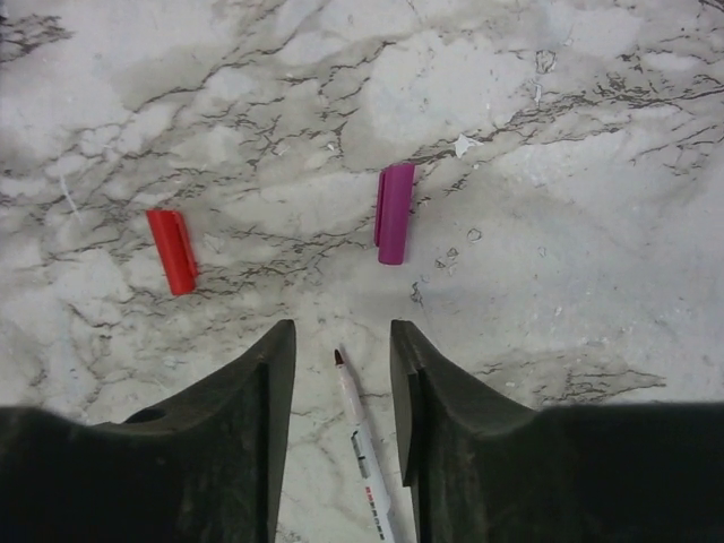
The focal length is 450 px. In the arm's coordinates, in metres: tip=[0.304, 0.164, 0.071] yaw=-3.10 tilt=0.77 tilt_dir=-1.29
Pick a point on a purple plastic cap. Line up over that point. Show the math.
Purple plastic cap: at (396, 178)
Spot straight below the gripper: (373, 297)
Offset right in the picture ≈ 0.012 m
Offset up in the picture ≈ 0.052 m
Picture right, in the arm's axes = (cos(yaw), sin(yaw)) = (cos(-3.10), sin(-3.10)) = (-0.999, -0.042)
Picture up, in the arm's axes = (-sin(yaw), cos(yaw)) = (0.042, -0.999)
Move = offset right × picture right + offset up × picture up = 0.012 × (-0.999, -0.042) + 0.052 × (0.042, -0.999) = (-0.010, -0.052) m
Goal = tip + move = (0.304, 0.164) + (-0.010, -0.052) = (0.294, 0.112) m
Distance to move = √((-0.010)² + (-0.052)²) = 0.053 m
Lined up before moving (within 0.02 m)? 0.053 ≥ 0.02, so no
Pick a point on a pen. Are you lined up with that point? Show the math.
Pen: at (378, 497)
Spot straight below the gripper: (373, 297)
Offset right in the picture ≈ 0.003 m
Offset up in the picture ≈ -0.097 m
Picture right, in the arm's axes = (cos(yaw), sin(yaw)) = (cos(-3.10), sin(-3.10)) = (-0.999, -0.042)
Picture up, in the arm's axes = (-sin(yaw), cos(yaw)) = (0.042, -0.999)
Move = offset right × picture right + offset up × picture up = 0.003 × (-0.999, -0.042) + (-0.097) × (0.042, -0.999) = (-0.007, 0.097) m
Goal = tip + move = (0.304, 0.164) + (-0.007, 0.097) = (0.297, 0.261) m
Distance to move = √((-0.007)² + 0.097²) = 0.097 m
Lined up (within 0.02 m)? 0.097 ≥ 0.02, so no
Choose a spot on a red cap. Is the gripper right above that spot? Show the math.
Red cap: at (166, 223)
Spot straight below the gripper: (373, 297)
Offset right in the picture ≈ -0.095 m
Offset up in the picture ≈ 0.034 m
Picture right, in the arm's axes = (cos(yaw), sin(yaw)) = (cos(-3.10), sin(-3.10)) = (-0.999, -0.042)
Picture up, in the arm's axes = (-sin(yaw), cos(yaw)) = (0.042, -0.999)
Move = offset right × picture right + offset up × picture up = -0.095 × (-0.999, -0.042) + 0.034 × (0.042, -0.999) = (0.096, -0.030) m
Goal = tip + move = (0.304, 0.164) + (0.096, -0.030) = (0.400, 0.134) m
Distance to move = √(0.096² + (-0.030)²) = 0.101 m
Lined up (within 0.02 m)? 0.101 ≥ 0.02, so no
